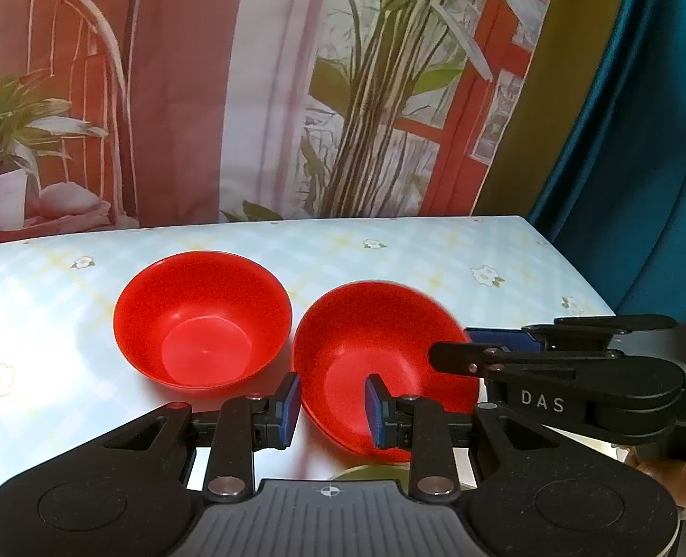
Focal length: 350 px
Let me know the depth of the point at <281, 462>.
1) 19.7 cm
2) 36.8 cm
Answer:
1
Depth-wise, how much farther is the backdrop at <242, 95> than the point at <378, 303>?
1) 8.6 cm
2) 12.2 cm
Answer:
2
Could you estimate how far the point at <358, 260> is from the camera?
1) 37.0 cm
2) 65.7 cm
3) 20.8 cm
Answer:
1
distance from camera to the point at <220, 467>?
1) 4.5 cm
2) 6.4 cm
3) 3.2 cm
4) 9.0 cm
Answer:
2
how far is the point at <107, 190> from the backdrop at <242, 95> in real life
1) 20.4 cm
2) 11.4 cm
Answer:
1
